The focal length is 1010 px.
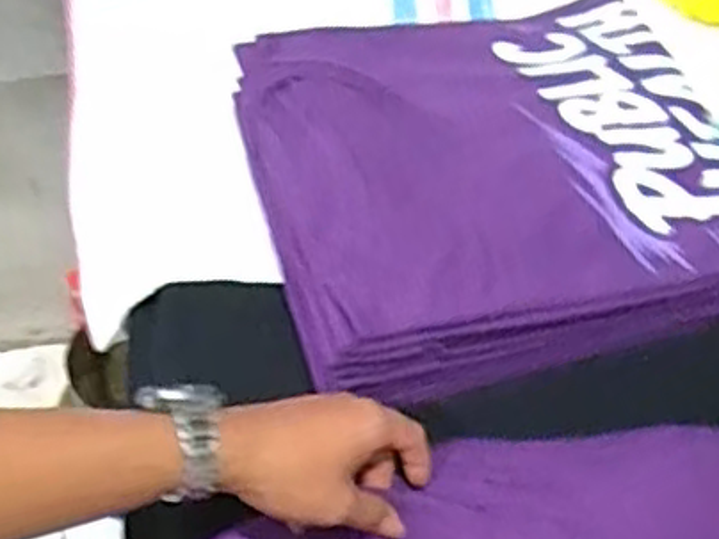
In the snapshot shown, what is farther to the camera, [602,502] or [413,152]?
[413,152]

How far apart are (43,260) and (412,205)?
3.196 ft

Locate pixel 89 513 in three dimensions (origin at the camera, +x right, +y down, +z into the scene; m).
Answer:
(-0.131, 0.119, 0.494)

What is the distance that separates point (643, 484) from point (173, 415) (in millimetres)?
300

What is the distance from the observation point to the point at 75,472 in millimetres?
482

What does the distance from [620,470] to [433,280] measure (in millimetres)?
169

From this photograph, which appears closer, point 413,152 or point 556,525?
point 556,525

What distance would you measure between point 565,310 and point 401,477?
15.1cm

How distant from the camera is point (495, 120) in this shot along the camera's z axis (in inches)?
28.29

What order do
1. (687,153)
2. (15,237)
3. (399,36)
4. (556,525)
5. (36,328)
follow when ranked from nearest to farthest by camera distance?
1. (556,525)
2. (687,153)
3. (399,36)
4. (15,237)
5. (36,328)

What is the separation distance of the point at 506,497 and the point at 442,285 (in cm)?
14.0

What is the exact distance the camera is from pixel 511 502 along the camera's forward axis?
0.627m

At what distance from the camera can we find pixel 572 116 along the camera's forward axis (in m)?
0.714

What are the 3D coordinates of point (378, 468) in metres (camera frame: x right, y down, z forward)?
(0.012, 0.124, 0.623)

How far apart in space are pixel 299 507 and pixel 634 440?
231 mm

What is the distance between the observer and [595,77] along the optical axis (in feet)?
2.403

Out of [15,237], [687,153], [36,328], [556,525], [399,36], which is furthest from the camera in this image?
[36,328]

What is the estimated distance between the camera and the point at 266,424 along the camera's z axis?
1.777 feet

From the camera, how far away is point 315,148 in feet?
2.316

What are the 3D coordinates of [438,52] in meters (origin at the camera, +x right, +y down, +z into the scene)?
(0.060, -0.163, 0.762)

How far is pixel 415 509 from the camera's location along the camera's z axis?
2.042ft

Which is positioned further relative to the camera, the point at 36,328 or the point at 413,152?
the point at 36,328

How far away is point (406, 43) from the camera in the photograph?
2.507 ft
